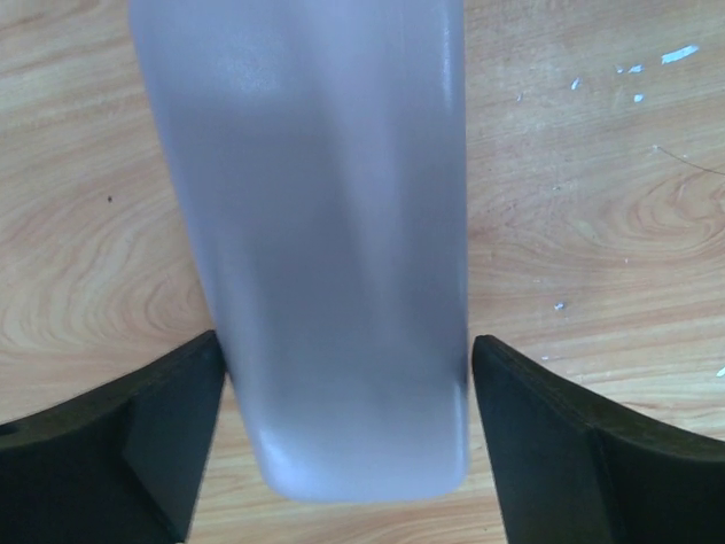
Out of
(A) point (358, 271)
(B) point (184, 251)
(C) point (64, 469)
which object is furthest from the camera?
(B) point (184, 251)

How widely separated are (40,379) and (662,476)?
19.6 cm

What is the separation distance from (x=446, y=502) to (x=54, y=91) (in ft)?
0.67

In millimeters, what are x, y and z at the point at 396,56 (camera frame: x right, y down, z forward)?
(7, -45, 105)

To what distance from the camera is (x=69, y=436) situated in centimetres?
6.8

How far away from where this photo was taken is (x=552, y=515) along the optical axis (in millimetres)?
91

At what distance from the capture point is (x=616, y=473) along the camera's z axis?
6.9 centimetres

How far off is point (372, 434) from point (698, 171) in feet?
0.40

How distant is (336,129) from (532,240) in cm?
7.6

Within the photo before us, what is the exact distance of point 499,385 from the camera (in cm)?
12.4

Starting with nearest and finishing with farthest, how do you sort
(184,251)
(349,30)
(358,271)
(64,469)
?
(64,469) < (349,30) < (358,271) < (184,251)

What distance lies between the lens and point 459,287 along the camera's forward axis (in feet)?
0.43

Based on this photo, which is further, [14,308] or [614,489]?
[14,308]

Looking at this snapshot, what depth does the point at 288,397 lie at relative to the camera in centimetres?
14.1

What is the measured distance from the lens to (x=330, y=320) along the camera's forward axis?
0.428ft

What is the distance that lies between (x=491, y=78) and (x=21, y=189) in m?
0.14

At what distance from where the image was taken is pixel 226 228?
12.0cm

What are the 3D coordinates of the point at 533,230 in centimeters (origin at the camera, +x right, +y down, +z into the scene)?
(5.2, -1.3, 15.3)

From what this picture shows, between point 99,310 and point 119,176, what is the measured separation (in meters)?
0.05

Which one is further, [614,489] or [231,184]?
[231,184]

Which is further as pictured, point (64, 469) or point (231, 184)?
point (231, 184)

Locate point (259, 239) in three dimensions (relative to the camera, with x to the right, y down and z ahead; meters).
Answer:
(-0.025, -0.008, 0.121)

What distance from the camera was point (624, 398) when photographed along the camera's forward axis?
18.5 cm
